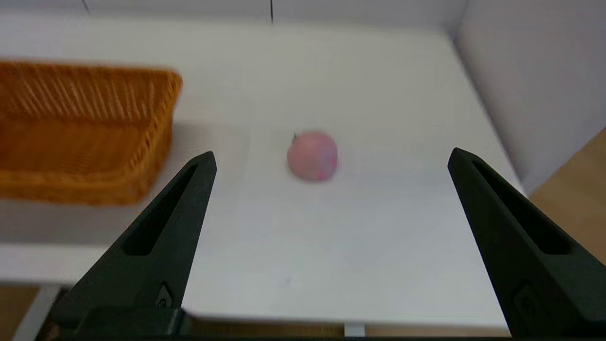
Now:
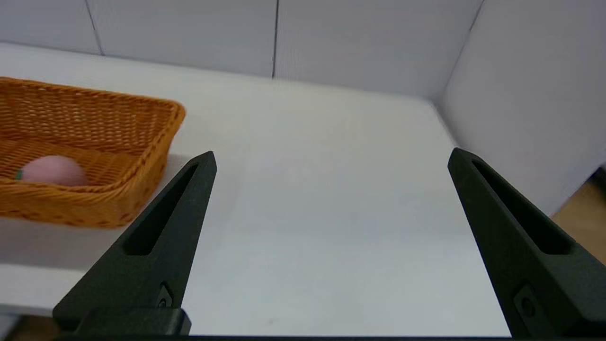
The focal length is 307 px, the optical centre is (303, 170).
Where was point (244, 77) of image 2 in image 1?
[240, 25]
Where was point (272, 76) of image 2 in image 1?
[271, 22]
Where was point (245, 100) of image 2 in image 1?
[244, 52]
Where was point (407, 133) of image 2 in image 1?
[417, 77]
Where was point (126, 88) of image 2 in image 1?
[120, 50]
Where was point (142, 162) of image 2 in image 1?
[146, 143]
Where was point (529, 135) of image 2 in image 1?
[549, 77]
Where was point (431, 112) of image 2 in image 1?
[443, 49]
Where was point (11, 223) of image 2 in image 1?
[39, 206]
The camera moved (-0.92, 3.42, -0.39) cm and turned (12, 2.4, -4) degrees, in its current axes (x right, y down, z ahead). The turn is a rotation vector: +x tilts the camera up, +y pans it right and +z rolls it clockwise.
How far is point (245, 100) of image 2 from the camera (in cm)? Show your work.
In image 1: (244, 52)
Lens distortion: small
With the camera's turn undone = (244, 52) rotated by (-12, -2.4, 4) degrees = (240, 117)
Shift in y = 117 - 100 = 17 px
Pixels from centre = 117 - 170 = -53 px
Depth = (focal length * move down - pixels from centre * move ahead) / shift = (307 * 3.42 - (-53) * (-0.39)) / 17 = (1049.94 - 20.67) / 17 = 1029.27 / 17 = 60.5 cm
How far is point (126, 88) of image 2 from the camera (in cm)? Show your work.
In image 1: (120, 50)
Lens distortion: small
With the camera's turn undone = (120, 50) rotated by (-12, -2.4, 4) degrees = (120, 105)
Shift in y = 105 - 88 = 17 px
Pixels from centre = 105 - 170 = -65 px
Depth = (focal length * move down - pixels from centre * move ahead) / shift = (307 * 3.42 - (-65) * (-0.39)) / 17 = (1049.94 - 25.35) / 17 = 1024.59 / 17 = 60.3 cm
